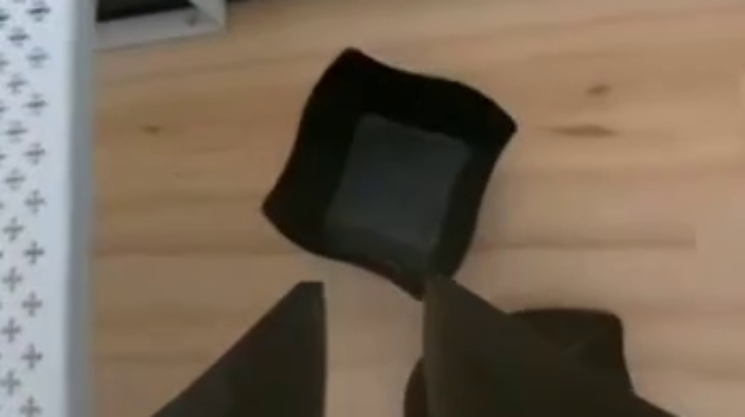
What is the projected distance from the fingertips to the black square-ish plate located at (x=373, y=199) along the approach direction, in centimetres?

20.9cm.

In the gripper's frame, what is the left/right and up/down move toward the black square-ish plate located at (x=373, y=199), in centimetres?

Right by 1.8cm, then down by 6.3cm.

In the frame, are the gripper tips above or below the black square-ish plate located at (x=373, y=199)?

Below.

